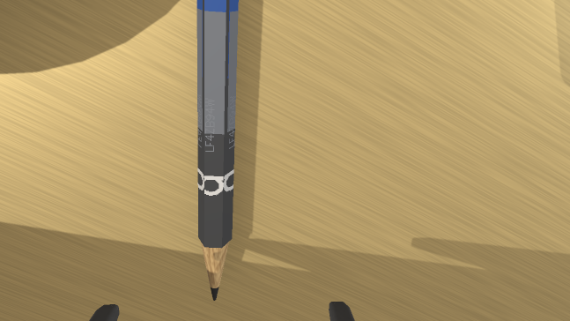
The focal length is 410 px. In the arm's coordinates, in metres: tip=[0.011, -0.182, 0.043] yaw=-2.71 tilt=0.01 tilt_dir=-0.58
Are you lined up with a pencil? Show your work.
Pencil: at (217, 58)
Where the gripper would land: (236, 222)
Offset right in the picture ~ -0.003 m
Offset up in the picture ~ 0.056 m
Picture right, in the arm's axes = (cos(yaw), sin(yaw)) = (cos(-2.71), sin(-2.71)) = (-0.908, -0.418)
Picture up, in the arm's axes = (-sin(yaw), cos(yaw)) = (0.418, -0.908)
Move = offset right * picture right + offset up * picture up = -0.003 * (-0.908, -0.418) + 0.056 * (0.418, -0.908) = (0.026, -0.050) m
Goal = tip + move = (0.011, -0.182) + (0.026, -0.050) = (0.037, -0.232) m
Distance to move = sqrt(0.026**2 + (-0.050)**2) = 0.056 m
Lined up (within 0.02 m)? 0.056 >= 0.02, so no
